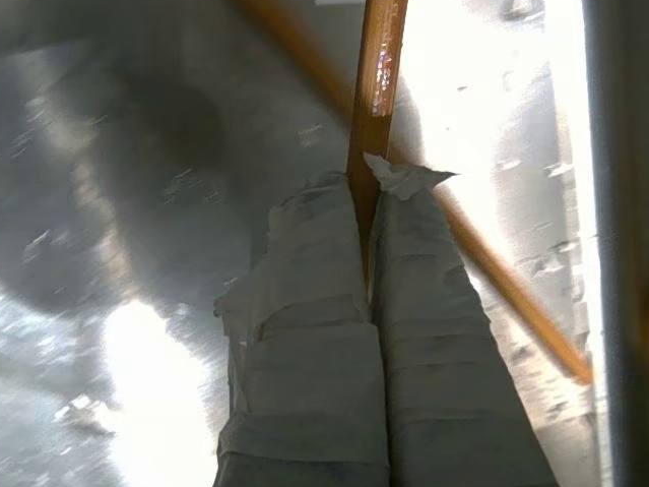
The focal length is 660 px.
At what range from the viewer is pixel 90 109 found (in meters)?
0.17

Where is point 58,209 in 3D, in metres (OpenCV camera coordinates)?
(-0.072, -0.009, 0.172)

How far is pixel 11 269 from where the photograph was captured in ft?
0.57

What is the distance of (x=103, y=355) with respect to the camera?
0.19m

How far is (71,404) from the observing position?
0.19m

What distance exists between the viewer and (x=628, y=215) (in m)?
0.22

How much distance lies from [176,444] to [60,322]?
53 millimetres

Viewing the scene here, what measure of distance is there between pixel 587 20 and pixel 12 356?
0.633ft

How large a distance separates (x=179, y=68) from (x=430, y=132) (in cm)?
7.5

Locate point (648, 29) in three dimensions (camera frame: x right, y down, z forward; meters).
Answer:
(0.097, -0.064, 0.199)

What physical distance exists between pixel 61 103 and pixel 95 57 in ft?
0.05

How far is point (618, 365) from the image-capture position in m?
0.24

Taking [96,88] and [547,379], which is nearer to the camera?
[96,88]

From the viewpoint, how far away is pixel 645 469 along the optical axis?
0.25 meters

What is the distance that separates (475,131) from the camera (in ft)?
0.66

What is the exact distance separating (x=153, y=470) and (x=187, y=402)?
25 mm

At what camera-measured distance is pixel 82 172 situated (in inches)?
6.75

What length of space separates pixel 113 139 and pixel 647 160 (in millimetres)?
165

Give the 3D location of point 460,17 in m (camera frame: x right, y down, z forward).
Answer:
(0.039, -0.065, 0.190)
